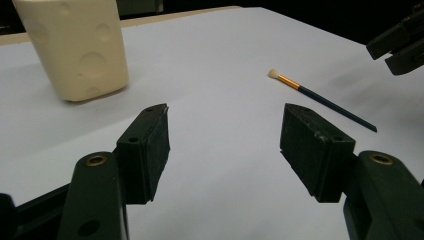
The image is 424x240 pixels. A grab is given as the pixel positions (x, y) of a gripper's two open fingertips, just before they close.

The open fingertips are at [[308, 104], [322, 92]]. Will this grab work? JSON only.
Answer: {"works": true}

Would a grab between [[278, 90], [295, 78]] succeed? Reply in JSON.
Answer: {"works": true}

